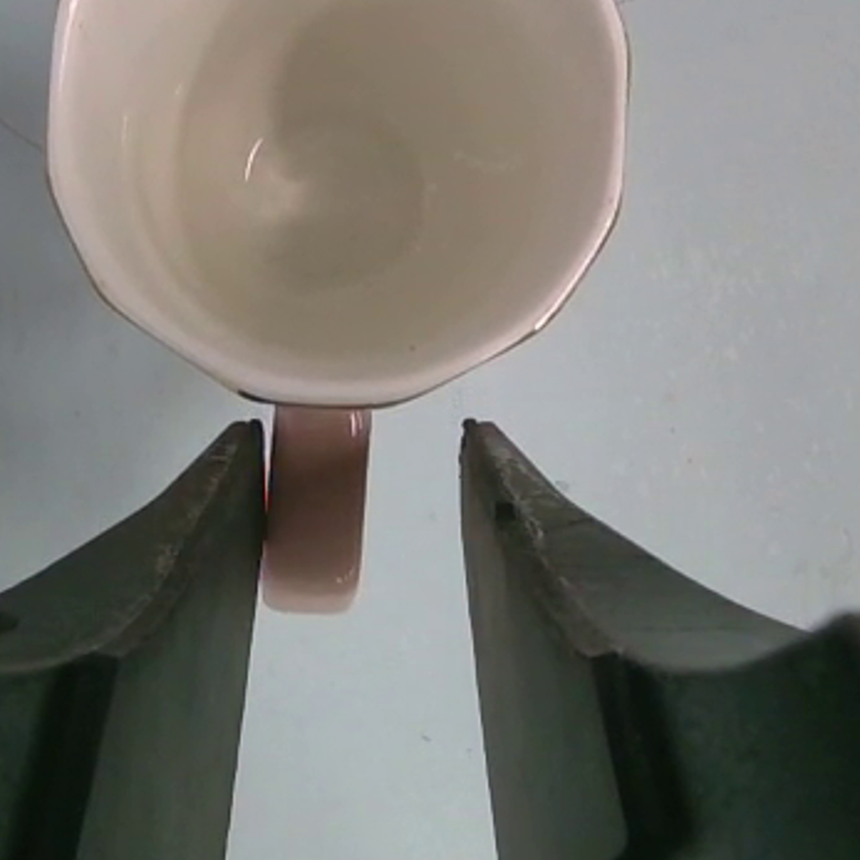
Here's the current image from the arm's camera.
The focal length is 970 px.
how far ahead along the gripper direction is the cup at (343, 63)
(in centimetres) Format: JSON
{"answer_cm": 8.9}
